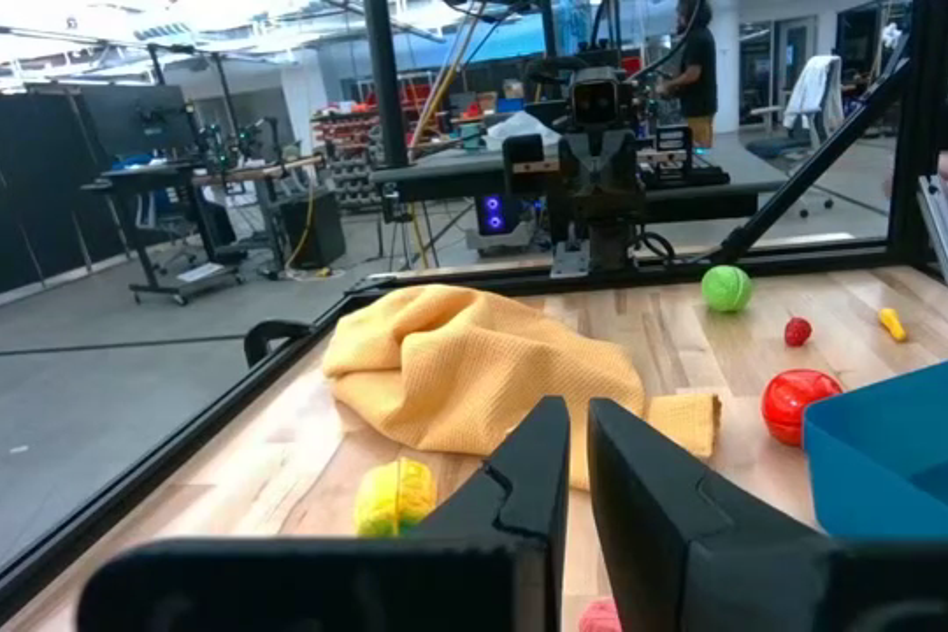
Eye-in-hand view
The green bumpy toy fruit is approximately 5 centimetres in width.
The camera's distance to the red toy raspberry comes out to 53 centimetres.
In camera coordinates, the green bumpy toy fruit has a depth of 61 centimetres.
